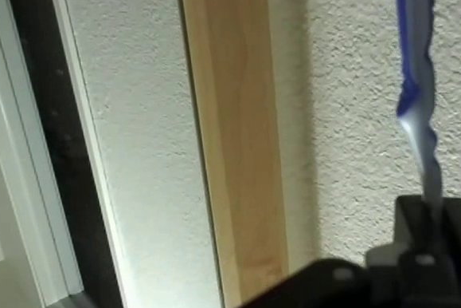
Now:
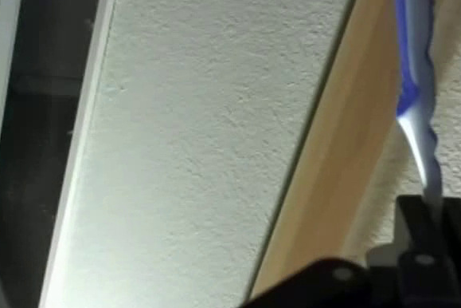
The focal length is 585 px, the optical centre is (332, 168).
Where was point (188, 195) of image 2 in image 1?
[183, 177]
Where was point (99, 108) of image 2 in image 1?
[100, 136]
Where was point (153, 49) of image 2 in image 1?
[113, 64]
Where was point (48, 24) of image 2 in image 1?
[57, 86]
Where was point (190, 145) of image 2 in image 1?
[168, 133]
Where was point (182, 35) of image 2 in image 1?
[126, 41]
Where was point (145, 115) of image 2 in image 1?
[130, 124]
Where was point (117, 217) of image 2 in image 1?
[147, 222]
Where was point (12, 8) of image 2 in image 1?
[24, 85]
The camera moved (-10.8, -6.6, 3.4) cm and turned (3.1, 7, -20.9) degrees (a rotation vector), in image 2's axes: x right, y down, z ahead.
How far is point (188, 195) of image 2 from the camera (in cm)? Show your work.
Match in image 1: (183, 177)
Lens distortion: small
Corrected for the turn = (183, 177) rotated by (-3.1, -7, 20.9) degrees = (107, 140)
Parallax in x = 107 - 188 = -81 px
Pixels from centre = 107 - 332 = -225 px
Depth = (focal length * move right - pixels from centre * move ahead) / parallax = (585 * (-10.8) - (-225) * 3.4) / (-81) = (-6318 - (-765)) / (-81) = -5553 / (-81) = 68.6 cm
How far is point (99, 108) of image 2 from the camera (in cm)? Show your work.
Match in image 1: (100, 136)
Lens distortion: small
Corrected for the turn = (100, 136) rotated by (-3.1, -7, 20.9) degrees = (39, 68)
Parallax in x = 39 - 99 = -60 px
Pixels from centre = 39 - 332 = -293 px
Depth = (focal length * move right - pixels from centre * move ahead) / parallax = (585 * (-10.8) - (-293) * 3.4) / (-60) = (-6318 - (-996.2)) / (-60) = -5321.8 / (-60) = 88.7 cm
